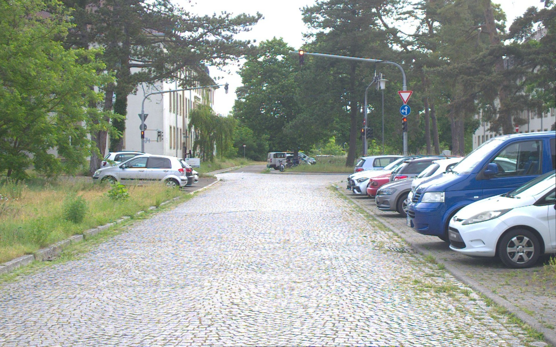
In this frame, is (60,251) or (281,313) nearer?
(281,313)

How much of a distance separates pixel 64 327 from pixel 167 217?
16069 millimetres

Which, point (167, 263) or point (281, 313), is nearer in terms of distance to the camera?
point (281, 313)

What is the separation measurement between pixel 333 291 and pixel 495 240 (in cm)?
352

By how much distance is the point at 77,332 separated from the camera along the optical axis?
8.73 meters

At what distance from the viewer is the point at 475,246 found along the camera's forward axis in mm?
14056

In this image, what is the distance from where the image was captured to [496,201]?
49.9 feet

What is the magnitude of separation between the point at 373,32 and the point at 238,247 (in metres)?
62.8

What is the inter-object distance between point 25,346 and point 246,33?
175 ft

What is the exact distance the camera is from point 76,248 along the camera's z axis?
1712 centimetres

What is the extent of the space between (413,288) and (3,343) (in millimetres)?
5368

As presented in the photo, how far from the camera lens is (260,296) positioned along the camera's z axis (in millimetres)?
10794

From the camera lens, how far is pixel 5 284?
12.7 meters

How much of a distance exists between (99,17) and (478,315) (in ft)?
155

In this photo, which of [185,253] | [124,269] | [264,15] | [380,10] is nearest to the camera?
[124,269]

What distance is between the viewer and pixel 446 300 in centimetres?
1121

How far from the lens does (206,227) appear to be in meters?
20.7

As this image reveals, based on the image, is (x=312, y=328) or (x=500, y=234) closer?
(x=312, y=328)

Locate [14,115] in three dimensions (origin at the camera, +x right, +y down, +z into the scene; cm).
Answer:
(-952, -196, 3613)

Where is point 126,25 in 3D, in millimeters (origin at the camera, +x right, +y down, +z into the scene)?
(-8614, -8294, 57106)

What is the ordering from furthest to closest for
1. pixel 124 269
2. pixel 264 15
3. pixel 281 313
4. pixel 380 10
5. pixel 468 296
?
pixel 380 10, pixel 264 15, pixel 124 269, pixel 468 296, pixel 281 313

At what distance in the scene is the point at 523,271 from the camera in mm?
13771

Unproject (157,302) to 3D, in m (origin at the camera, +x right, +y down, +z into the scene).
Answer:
(-1.23, 1.37, 10.28)
